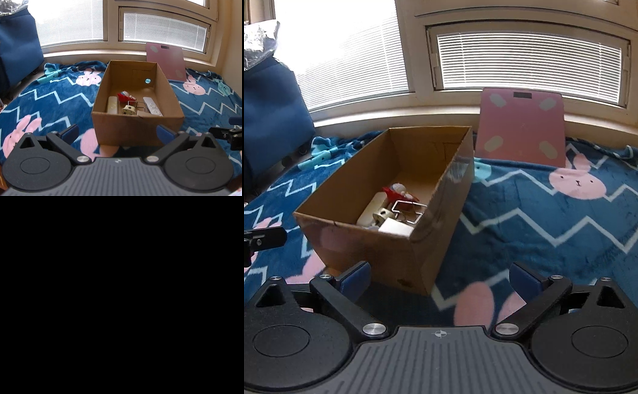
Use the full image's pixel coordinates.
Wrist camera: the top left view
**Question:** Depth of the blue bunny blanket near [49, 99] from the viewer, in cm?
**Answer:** ~48.1 centimeters

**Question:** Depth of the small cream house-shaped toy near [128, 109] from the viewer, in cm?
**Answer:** ~37.5 centimeters

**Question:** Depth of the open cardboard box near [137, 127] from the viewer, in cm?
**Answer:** ~26.4 centimeters

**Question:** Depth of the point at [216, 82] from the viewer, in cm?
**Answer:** ~63.1 centimeters

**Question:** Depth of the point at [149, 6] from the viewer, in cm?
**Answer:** ~57.6 centimeters

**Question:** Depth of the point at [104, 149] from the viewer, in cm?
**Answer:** ~31.0 centimeters

